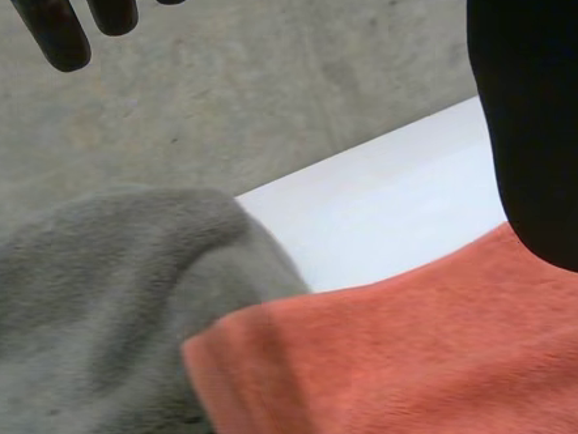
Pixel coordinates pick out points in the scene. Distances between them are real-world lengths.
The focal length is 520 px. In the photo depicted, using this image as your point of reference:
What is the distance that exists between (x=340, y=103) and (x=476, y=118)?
6.97 inches

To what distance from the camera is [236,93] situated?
0.653 metres

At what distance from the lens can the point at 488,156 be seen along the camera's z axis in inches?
20.37

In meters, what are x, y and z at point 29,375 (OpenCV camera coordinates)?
(-0.136, 0.083, 0.268)

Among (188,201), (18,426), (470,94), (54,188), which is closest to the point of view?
(18,426)

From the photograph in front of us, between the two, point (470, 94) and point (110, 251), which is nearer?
point (110, 251)

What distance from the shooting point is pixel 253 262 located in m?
0.333

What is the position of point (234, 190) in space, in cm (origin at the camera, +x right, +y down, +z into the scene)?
(-7.3, -3.6, 68.7)

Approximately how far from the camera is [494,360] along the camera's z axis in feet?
0.830

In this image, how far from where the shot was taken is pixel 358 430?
242 millimetres

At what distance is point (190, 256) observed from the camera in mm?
310

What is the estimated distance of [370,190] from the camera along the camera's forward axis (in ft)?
1.766

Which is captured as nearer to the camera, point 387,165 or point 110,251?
point 110,251

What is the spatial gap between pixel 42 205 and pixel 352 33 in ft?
1.499

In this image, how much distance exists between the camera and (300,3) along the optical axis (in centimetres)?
64.8

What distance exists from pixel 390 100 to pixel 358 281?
0.420 meters

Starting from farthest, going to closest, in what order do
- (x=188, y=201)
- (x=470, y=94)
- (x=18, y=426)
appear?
(x=470, y=94)
(x=188, y=201)
(x=18, y=426)

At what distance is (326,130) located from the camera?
0.705 m

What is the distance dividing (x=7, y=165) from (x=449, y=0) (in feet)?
2.045

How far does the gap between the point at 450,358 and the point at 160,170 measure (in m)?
0.475

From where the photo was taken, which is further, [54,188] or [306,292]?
[54,188]

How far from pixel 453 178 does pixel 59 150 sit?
0.449m

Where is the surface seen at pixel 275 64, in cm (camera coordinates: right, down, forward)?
(-1.8, -19.9, 65.9)
